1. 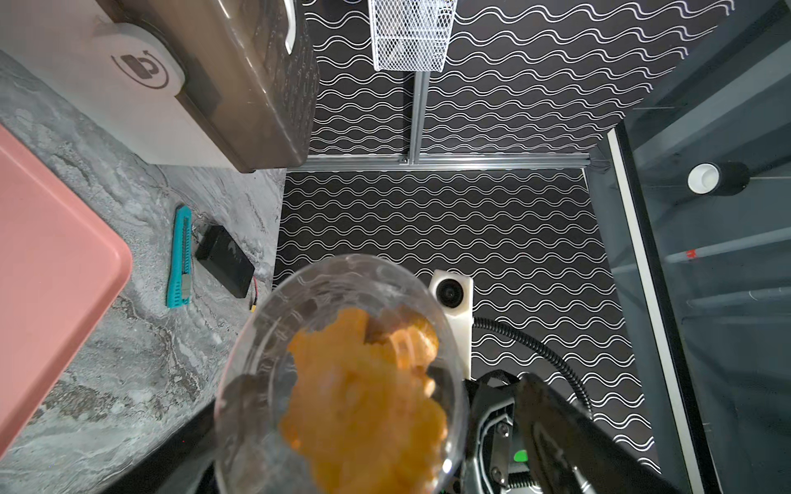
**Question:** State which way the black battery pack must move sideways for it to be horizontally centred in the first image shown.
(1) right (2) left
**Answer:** 1

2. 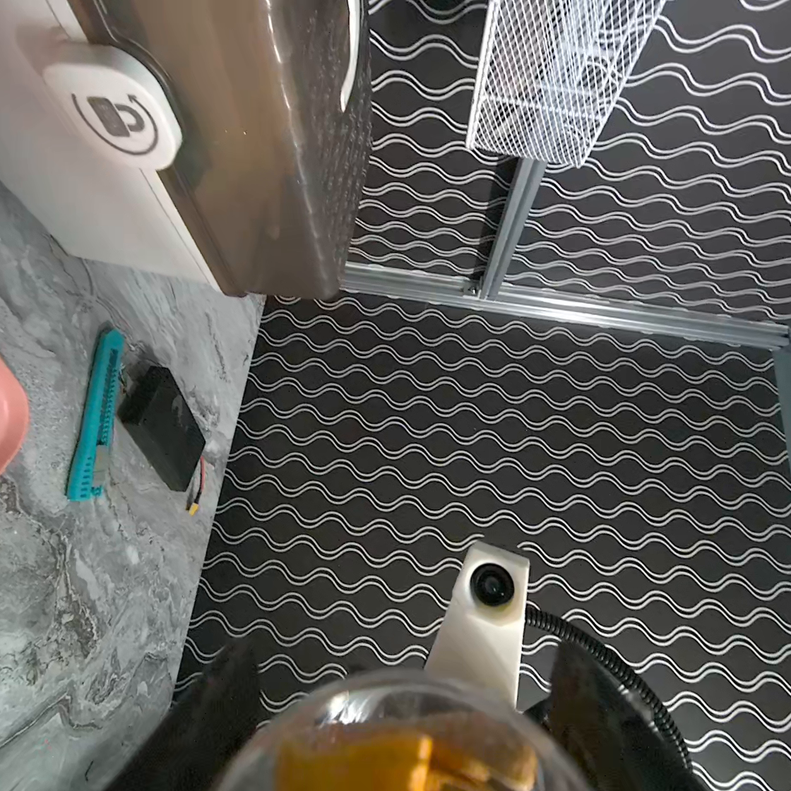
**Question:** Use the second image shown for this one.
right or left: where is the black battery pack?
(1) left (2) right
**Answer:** 1

